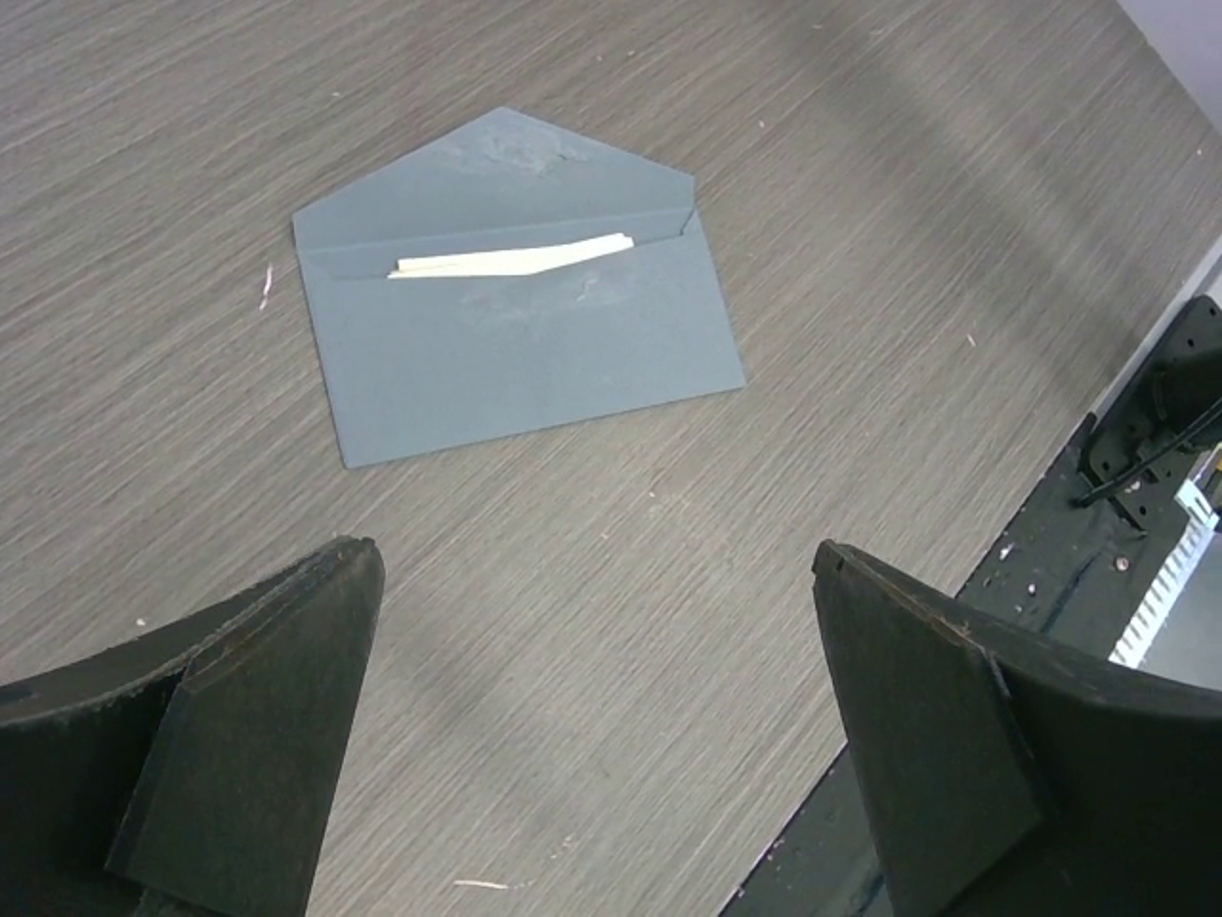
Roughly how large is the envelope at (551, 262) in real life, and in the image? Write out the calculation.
True span: about 22.1 cm
Edge pixels: (310, 313), (704, 231)
Span in pixels = sqrt((704 - 310)^2 + (313 - 231)^2) = 402 px
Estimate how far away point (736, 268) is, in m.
0.44
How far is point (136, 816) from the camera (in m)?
0.07
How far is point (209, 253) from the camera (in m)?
0.35
